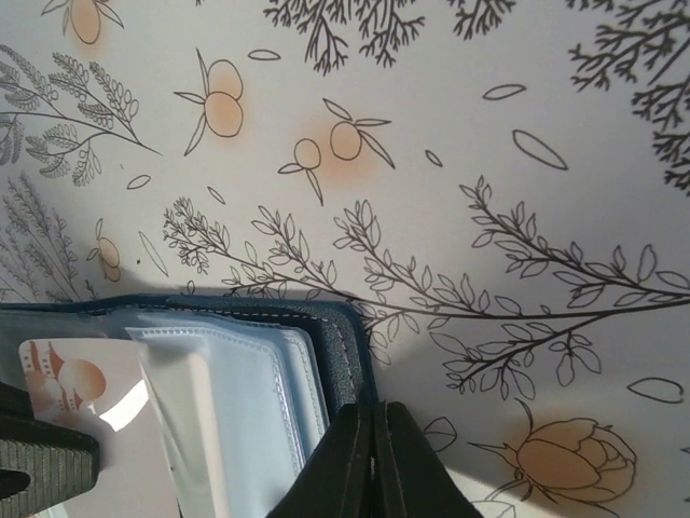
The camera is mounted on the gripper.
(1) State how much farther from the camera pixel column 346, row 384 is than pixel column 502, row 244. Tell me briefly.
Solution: Something like 0.9 in.
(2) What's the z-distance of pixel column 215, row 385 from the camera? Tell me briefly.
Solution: The depth is 4.4 in.
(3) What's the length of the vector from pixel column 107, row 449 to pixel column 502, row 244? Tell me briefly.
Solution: About 5.0 in.
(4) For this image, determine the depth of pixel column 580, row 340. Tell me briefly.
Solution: Its depth is about 2.7 in.
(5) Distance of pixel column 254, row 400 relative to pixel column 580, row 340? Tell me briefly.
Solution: Best guess: 2.8 in.
